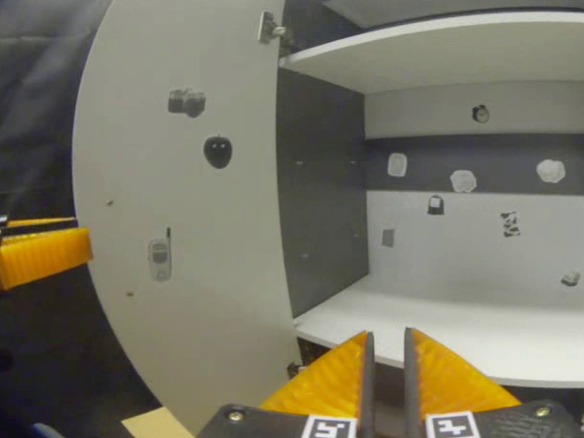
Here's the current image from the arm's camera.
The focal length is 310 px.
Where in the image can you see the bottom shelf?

(x=497, y=333)

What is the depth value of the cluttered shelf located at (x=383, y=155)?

not found

